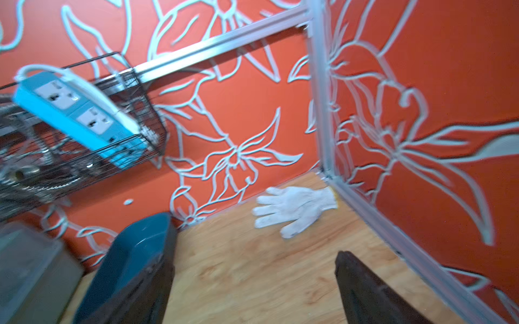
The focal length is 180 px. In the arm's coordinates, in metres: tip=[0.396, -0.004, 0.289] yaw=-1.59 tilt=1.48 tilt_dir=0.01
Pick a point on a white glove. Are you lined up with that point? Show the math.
White glove: at (295, 208)
Going straight down, the gripper lands: below the image
Offset right in the image ≈ 0.030 m
Offset up in the image ≈ 0.278 m
Image right, in the arm's axes = (cos(yaw), sin(yaw)) = (cos(-1.59), sin(-1.59)) = (-0.019, -1.000)
Image up, in the arm's axes = (-sin(yaw), cos(yaw)) = (1.000, -0.019)
Move = offset right × image right + offset up × image up = 0.030 × (-0.019, -1.000) + 0.278 × (1.000, -0.019) = (0.277, -0.035) m
New position = tip + move = (0.396, -0.004) + (0.277, -0.035) = (0.673, -0.039) m
Distance to move = √(0.277² + (-0.035)²) = 0.279 m
Lined up (within 0.02 m)? 0.279 ≥ 0.02, so no
